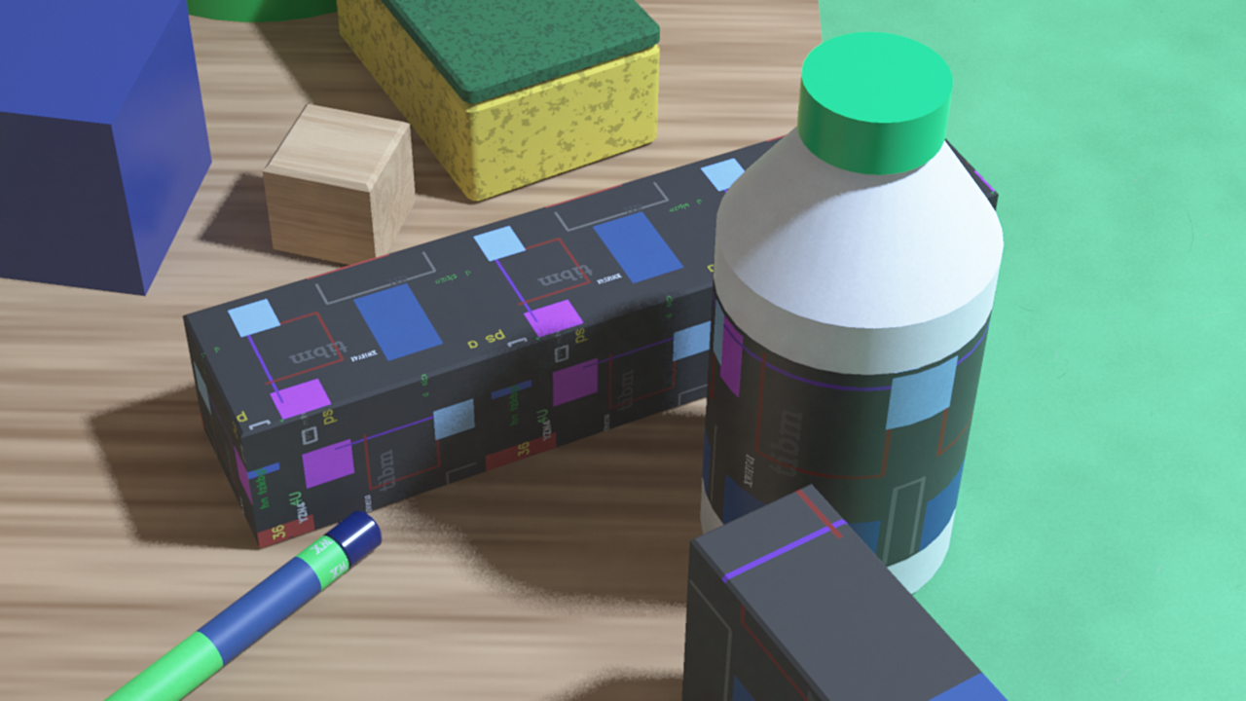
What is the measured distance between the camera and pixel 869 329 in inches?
16.59

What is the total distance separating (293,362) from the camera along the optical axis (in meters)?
0.486

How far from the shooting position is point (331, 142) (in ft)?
1.836

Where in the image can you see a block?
[340, 185]

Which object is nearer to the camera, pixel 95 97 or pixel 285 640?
pixel 285 640

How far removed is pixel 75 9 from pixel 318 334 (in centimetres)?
12.9

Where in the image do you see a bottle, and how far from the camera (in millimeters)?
(853, 308), 420 millimeters

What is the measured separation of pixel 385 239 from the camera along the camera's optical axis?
1.864 ft

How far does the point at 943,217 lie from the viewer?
422 mm

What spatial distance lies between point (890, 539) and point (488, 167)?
175mm

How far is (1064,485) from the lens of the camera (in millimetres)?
517

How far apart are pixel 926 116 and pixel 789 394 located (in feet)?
0.224

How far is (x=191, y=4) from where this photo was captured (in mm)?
650

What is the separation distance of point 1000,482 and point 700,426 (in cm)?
7.6

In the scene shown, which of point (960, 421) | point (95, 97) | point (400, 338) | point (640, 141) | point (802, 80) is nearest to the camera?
point (802, 80)

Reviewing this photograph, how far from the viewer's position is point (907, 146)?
409mm

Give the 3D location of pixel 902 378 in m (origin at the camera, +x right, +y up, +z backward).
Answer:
(0.058, -0.006, -0.432)

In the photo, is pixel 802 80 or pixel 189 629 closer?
pixel 802 80

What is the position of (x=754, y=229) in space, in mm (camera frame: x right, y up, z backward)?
(27, 25, -430)
